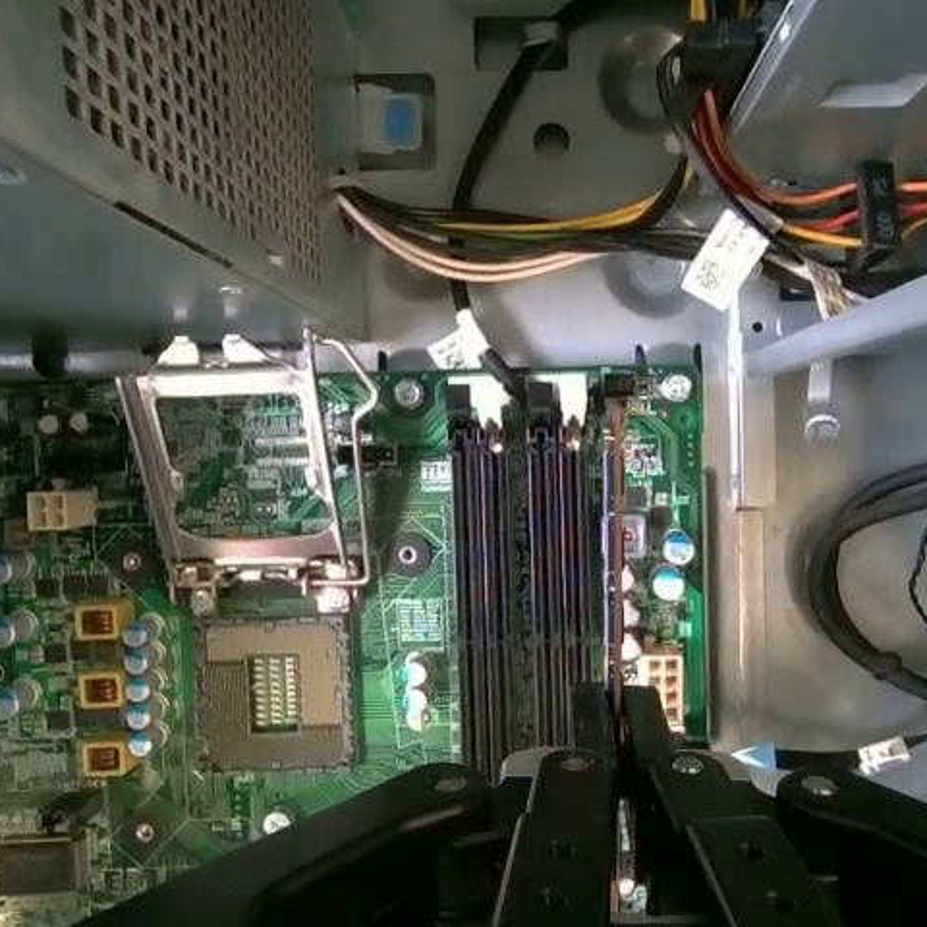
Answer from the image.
Going straight from the perforated power supply at (140, 136) to the CPU socket at (263, 684) covers 15 cm.
The width across the CPU socket works out to 4 cm.
In terms of distance to the camera, between the perforated power supply and the green board the larger belongs to the green board.
